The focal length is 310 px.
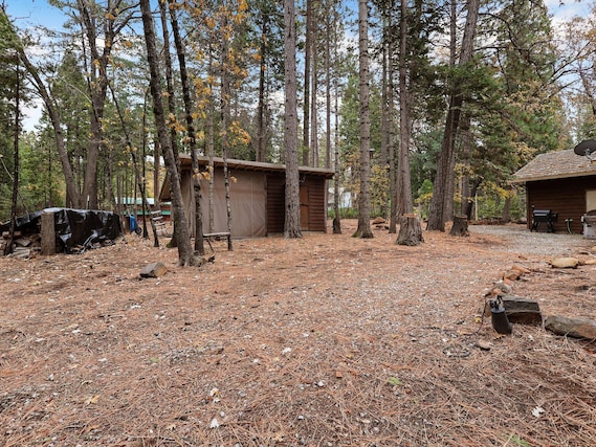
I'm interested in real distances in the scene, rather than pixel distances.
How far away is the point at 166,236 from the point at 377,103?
697 inches

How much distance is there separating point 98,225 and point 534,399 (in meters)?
10.0

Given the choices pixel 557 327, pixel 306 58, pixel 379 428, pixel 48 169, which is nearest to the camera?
pixel 379 428

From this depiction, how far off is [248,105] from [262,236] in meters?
9.61

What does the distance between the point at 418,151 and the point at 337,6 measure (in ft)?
43.3

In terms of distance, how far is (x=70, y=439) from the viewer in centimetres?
148

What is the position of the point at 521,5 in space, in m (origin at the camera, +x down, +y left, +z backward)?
(-7.21, -7.37, -10.27)

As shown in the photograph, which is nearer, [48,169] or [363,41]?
[363,41]

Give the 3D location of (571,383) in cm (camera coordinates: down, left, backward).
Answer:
(91, -154, -176)

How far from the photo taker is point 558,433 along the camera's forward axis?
1.42 m

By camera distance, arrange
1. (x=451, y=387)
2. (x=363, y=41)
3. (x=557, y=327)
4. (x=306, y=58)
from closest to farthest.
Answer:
(x=451, y=387) → (x=557, y=327) → (x=363, y=41) → (x=306, y=58)

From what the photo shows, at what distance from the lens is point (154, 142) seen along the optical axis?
17832 mm

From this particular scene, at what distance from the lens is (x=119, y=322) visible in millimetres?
2944

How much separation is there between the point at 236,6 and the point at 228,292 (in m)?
5.39

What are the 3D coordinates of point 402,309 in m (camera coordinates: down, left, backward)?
(0.84, -1.02, -3.00)

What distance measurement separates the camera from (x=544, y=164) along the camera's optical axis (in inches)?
572

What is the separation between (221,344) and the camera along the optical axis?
2.44 m

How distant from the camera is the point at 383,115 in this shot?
1472 cm

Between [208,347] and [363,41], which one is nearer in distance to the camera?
[208,347]

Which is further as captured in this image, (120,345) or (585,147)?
(585,147)

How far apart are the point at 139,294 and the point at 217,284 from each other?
99cm

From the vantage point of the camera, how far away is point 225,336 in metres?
2.59

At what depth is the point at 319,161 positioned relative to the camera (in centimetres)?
3963
